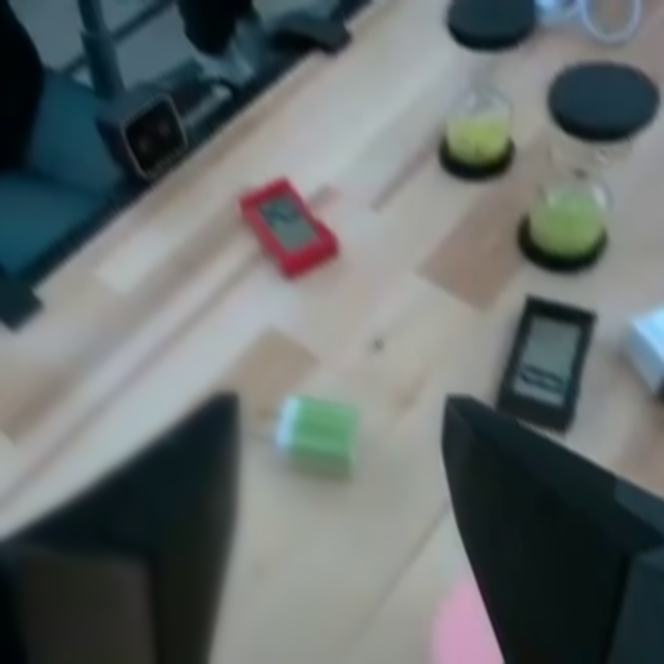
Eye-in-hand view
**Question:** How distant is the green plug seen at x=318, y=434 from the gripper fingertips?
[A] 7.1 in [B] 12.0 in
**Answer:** A

